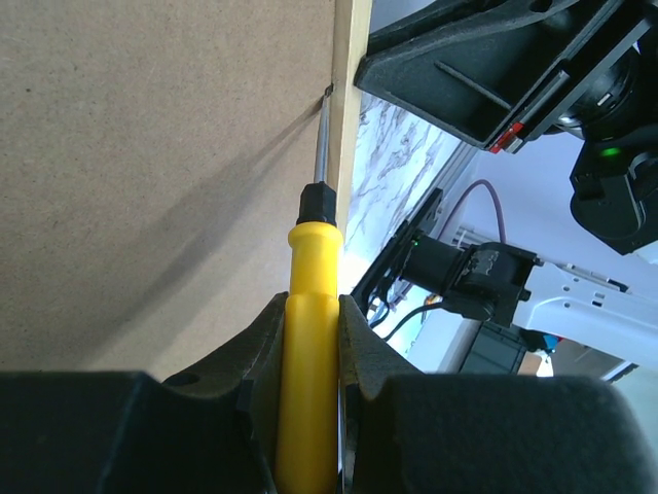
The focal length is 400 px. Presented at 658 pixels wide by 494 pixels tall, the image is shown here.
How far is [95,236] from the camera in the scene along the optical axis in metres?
0.108

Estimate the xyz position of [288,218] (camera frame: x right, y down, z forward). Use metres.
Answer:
(-0.023, -0.017, 0.207)

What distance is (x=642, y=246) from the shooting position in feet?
0.916

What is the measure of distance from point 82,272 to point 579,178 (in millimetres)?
292

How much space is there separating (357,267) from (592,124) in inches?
8.65

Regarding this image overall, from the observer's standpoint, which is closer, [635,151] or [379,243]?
[635,151]

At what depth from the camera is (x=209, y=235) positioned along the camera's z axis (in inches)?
6.00

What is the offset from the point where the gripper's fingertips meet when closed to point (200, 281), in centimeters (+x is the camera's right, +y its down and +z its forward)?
(-4.5, -0.7, 1.0)

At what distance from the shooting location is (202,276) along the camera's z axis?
0.518 ft

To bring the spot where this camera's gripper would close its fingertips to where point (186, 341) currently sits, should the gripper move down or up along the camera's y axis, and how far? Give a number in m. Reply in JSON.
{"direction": "down", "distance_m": 0.019}

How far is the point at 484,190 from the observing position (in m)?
0.747

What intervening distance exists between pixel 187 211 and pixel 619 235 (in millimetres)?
279

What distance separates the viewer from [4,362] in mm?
101

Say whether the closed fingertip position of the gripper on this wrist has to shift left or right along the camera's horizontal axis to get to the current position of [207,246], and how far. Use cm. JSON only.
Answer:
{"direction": "left", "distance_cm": 4.1}

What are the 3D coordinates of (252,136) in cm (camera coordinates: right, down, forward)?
(-3.0, -4.3, 15.0)

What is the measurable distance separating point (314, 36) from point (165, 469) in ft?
0.512

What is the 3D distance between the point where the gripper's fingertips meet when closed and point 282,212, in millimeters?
64

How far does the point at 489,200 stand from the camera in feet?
2.467

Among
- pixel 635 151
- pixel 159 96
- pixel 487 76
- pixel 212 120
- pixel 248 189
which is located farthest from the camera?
pixel 635 151

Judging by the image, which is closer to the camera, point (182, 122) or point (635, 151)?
point (182, 122)

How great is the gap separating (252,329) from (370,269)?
13.21 inches

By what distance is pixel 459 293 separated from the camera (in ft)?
1.476

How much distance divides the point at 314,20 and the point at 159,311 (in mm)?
121

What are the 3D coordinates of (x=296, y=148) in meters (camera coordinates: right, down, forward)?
(-0.016, -0.047, 0.182)

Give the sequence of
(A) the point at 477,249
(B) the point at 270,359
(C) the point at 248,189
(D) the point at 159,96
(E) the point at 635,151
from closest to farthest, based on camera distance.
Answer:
(B) the point at 270,359, (D) the point at 159,96, (C) the point at 248,189, (E) the point at 635,151, (A) the point at 477,249

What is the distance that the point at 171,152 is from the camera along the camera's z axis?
4.69 inches

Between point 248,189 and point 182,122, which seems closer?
point 182,122
